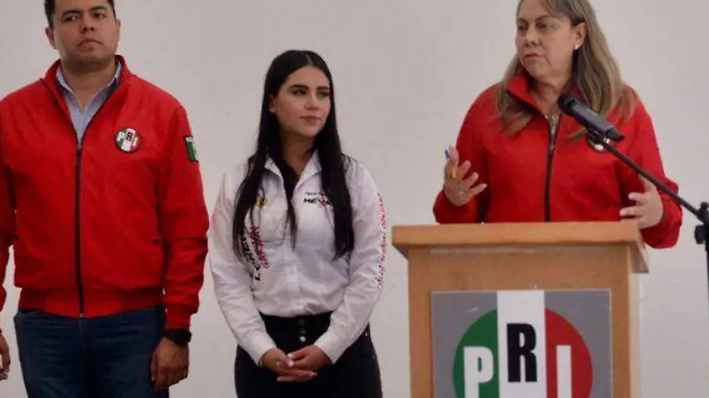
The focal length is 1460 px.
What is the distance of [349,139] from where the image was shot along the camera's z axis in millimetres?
5438

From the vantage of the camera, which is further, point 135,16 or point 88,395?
point 135,16

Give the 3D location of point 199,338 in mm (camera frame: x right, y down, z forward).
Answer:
(-582, 531, 5582)

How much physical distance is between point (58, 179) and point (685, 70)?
94.0 inches

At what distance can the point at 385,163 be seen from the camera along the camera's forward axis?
5.39 meters

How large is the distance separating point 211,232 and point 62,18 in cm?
65

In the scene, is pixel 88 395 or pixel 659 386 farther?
pixel 659 386

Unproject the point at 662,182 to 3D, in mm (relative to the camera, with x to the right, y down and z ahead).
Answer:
(634, -36, 2971)

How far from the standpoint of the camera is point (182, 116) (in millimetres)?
3822

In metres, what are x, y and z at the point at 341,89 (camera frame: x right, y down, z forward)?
(-0.04, -0.40, 5.45)

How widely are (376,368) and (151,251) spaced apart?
65 centimetres

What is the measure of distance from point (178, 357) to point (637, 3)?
2.32 m

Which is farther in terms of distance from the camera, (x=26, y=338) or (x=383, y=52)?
(x=383, y=52)

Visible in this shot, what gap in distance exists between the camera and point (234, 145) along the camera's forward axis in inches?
219

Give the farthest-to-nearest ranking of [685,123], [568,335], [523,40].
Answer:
1. [685,123]
2. [523,40]
3. [568,335]

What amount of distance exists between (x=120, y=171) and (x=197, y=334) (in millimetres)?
1998

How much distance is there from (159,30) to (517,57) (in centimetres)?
258

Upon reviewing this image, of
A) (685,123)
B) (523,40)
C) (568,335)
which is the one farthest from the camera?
(685,123)

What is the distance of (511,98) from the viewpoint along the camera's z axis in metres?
3.29

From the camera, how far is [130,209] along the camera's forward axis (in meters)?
3.68

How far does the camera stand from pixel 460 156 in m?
3.35

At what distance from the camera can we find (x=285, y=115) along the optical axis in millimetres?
3534

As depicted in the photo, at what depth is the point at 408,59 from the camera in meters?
5.36
